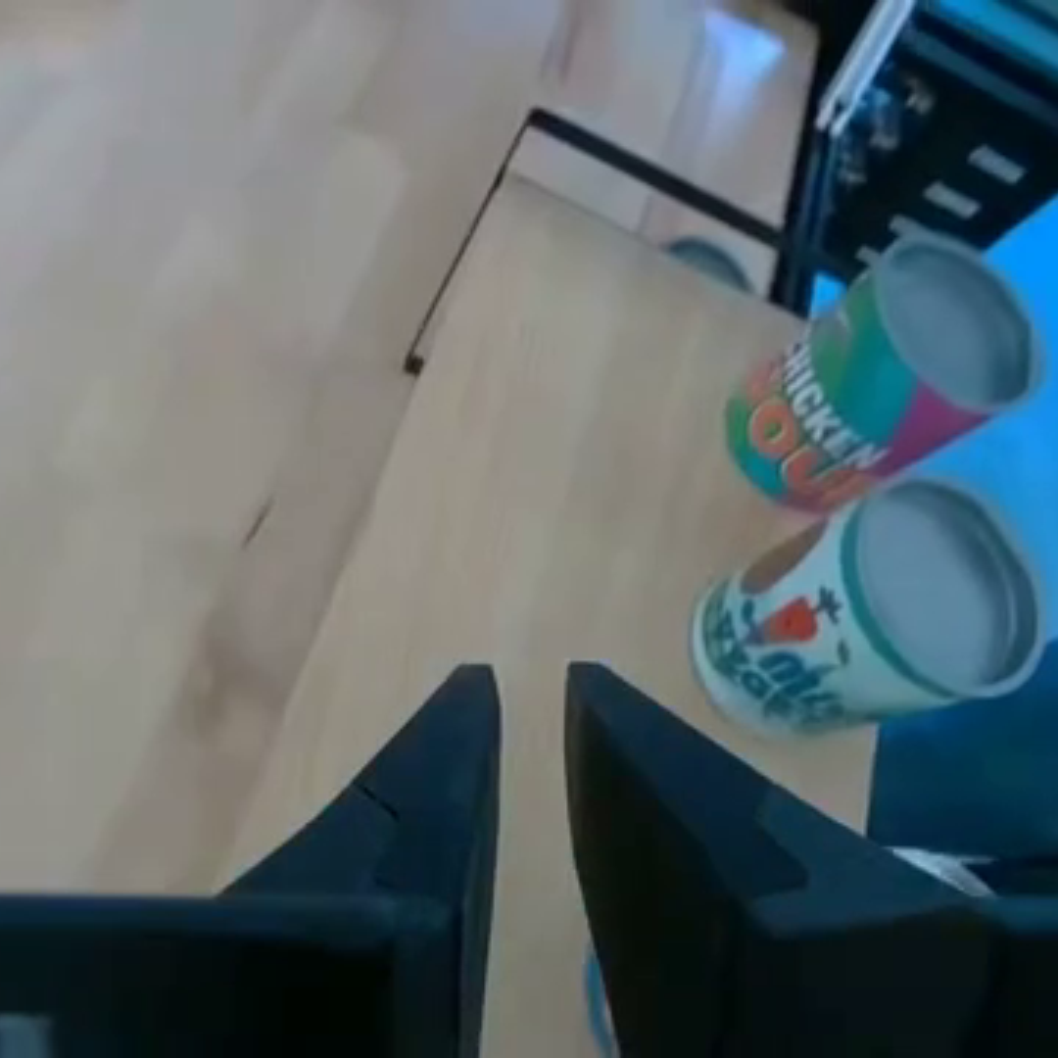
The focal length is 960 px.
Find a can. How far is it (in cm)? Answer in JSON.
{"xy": [915, 362], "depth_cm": 28.8}
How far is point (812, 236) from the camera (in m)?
0.641
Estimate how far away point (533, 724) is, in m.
0.296
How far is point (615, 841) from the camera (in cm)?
8.2
